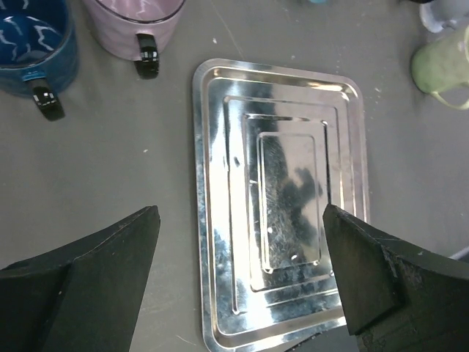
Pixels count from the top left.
With the metal tray at (281, 153) as the reference, is the lilac mug at (134, 29) down or up on screen?
Answer:
up
Tell me: is the lilac mug at (134, 29) closer to or farther from the camera than the metal tray at (281, 153)?
Answer:
closer
On which side of the lilac mug at (134, 29) do the gripper's jaws appear in the photo, left or right?
Answer:
right
Which way along the image's horizontal axis does the dark blue mug at (38, 40) need to go to meet the metal tray at (281, 153)? Reply with left or right.
Answer:
right
